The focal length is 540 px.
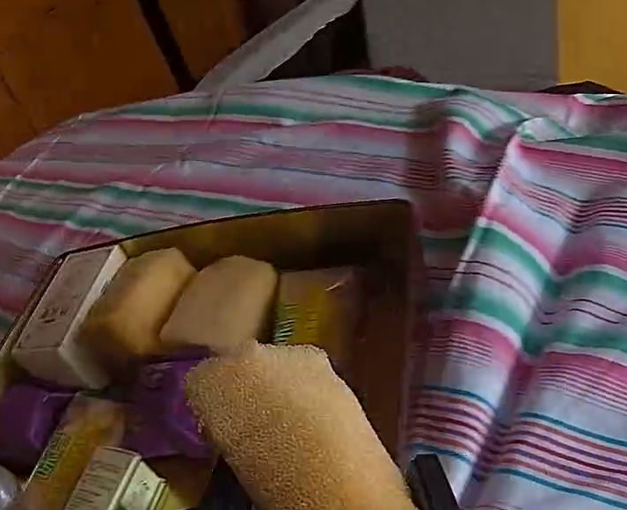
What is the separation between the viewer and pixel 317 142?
0.48 metres

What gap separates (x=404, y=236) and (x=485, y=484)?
142 millimetres

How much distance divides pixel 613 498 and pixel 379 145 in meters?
0.33

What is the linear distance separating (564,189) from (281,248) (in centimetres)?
20.2

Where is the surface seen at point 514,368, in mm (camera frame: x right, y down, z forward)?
(104, 57, 261)

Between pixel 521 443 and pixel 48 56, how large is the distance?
1100 millimetres

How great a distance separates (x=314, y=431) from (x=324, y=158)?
1.239 feet

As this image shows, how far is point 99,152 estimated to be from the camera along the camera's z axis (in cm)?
64.7

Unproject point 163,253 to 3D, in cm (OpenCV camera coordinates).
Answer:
(-9.6, -0.2, 33.7)

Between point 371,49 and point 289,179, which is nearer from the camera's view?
point 289,179

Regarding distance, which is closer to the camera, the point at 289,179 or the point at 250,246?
the point at 250,246

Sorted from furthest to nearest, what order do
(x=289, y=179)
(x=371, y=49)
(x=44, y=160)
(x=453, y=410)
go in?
(x=371, y=49) > (x=44, y=160) > (x=289, y=179) > (x=453, y=410)

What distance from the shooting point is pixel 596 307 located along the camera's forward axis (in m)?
0.27

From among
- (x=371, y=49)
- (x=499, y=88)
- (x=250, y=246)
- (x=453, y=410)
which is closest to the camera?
(x=453, y=410)

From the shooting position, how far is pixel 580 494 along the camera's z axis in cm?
19.7

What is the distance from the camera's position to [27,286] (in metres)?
0.48

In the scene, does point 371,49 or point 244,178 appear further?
point 371,49

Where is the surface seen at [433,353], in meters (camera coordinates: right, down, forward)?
(0.063, 0.051, 0.274)

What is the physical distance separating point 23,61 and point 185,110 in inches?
22.66

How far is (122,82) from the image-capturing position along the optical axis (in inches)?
44.60

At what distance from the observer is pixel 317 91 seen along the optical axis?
52.1 centimetres

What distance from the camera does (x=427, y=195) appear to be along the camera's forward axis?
0.38 meters

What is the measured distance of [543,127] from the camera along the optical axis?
15.48 inches
